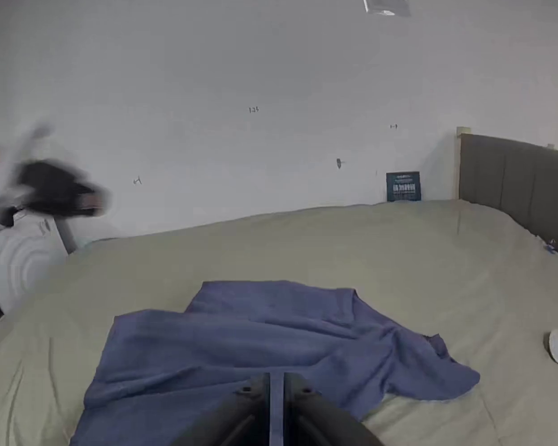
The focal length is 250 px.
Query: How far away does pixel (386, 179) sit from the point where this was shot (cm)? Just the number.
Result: 112.4
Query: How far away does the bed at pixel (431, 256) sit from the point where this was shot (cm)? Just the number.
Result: 57.2
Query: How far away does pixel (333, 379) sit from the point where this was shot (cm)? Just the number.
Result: 28.8
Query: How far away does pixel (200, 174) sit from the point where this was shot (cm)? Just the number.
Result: 115.1
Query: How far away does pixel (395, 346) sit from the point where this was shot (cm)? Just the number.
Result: 30.9
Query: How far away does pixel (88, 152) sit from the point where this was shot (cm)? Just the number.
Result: 112.0
